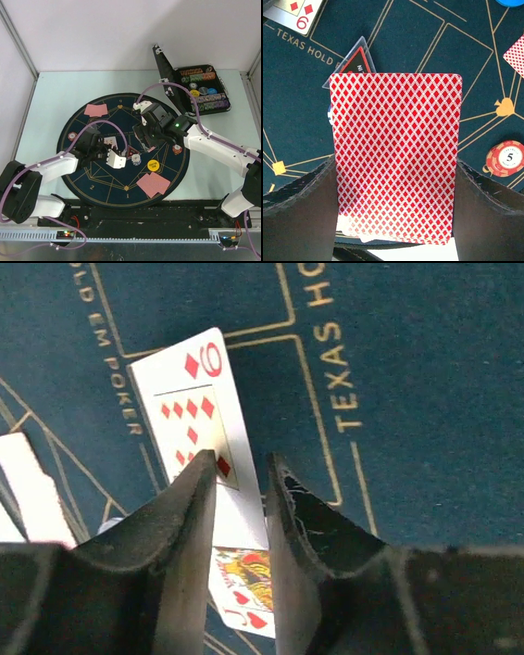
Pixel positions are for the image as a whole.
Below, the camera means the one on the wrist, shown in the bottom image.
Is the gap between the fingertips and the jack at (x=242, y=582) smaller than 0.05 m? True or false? false
